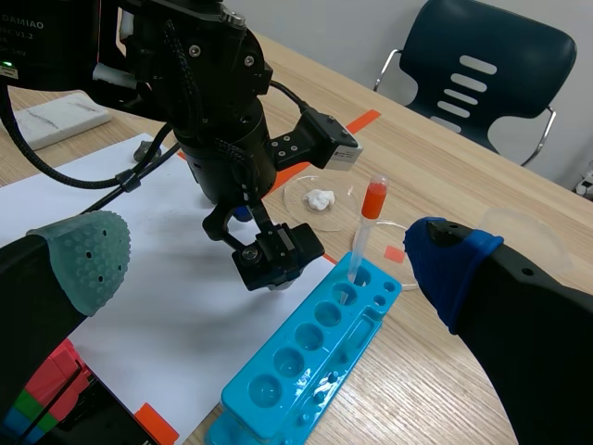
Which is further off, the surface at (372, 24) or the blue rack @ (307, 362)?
the surface at (372, 24)
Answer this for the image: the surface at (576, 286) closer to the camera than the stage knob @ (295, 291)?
I can't see the stage knob here.
